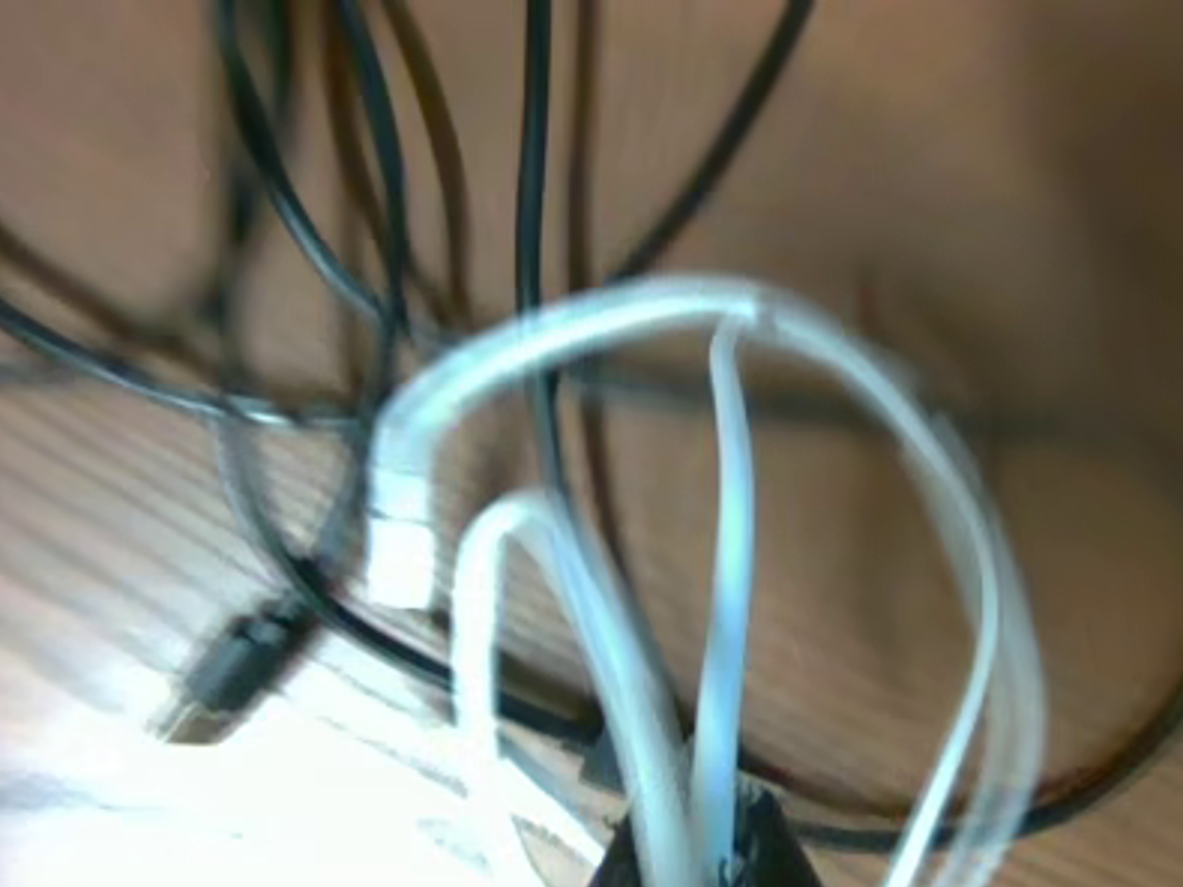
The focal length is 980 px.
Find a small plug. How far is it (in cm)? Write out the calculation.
Location: (250, 657)
Opposite edges: (171, 741), (299, 601)
Size in pixels = sqrt((299 - 171)**2 + (741 - 601)**2) = 190 px
Real size ~ 3.8 cm
Distance = focal length * real size / size in pixels = 980 * 3.8 / 190 = 19.6 cm
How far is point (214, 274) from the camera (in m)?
0.19
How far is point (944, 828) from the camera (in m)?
0.20
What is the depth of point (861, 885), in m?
0.20
